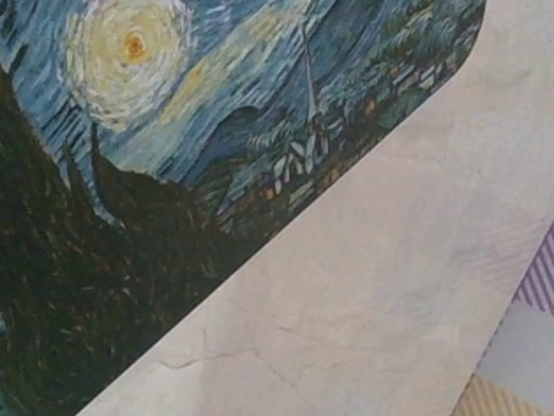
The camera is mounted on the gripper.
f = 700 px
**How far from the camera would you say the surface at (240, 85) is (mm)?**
roughly 123 mm

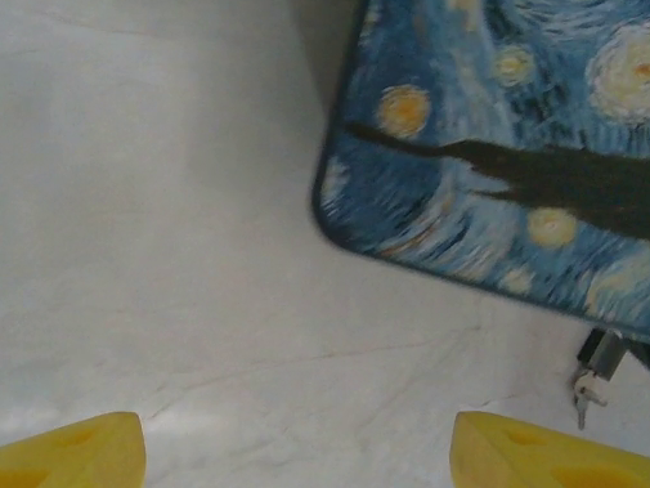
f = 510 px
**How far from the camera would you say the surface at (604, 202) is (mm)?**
roughly 127 mm

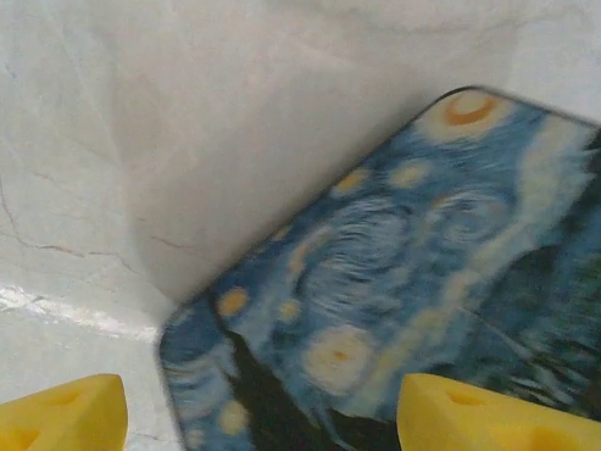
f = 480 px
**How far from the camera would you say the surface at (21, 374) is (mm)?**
roughly 188 mm

